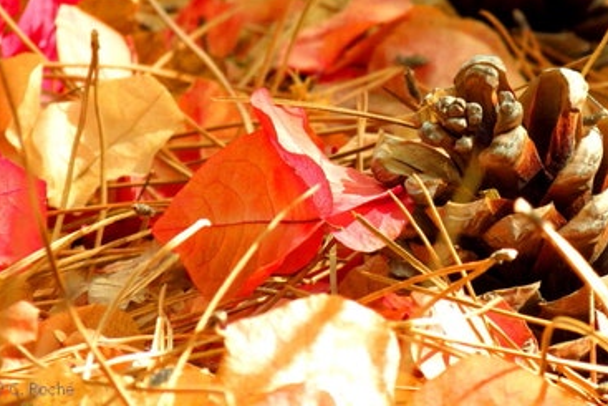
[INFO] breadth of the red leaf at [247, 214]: 0.04 m
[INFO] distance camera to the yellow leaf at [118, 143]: 0.44 m
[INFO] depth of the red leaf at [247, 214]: 0.40 m
